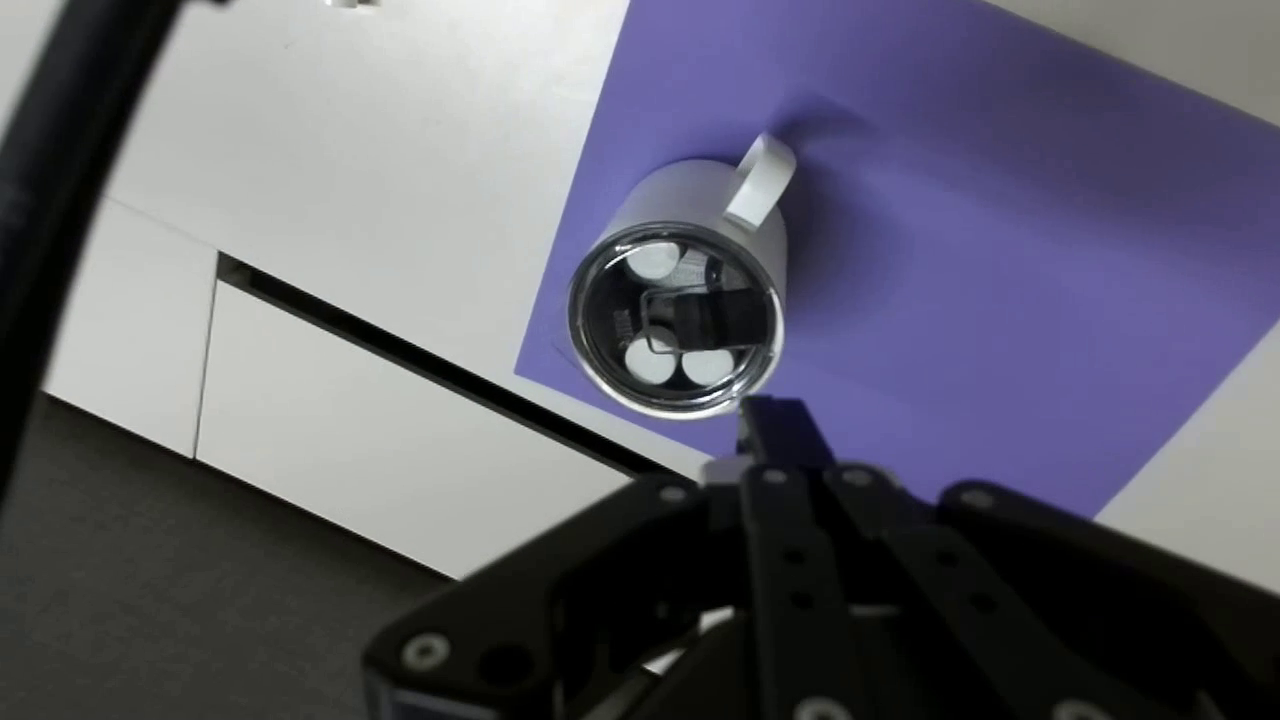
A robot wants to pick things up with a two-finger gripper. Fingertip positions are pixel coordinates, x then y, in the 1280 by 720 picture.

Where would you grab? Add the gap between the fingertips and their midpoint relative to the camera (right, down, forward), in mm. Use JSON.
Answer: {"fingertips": [[578, 230], [799, 251]], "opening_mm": 90, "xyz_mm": [18, -50, 296]}

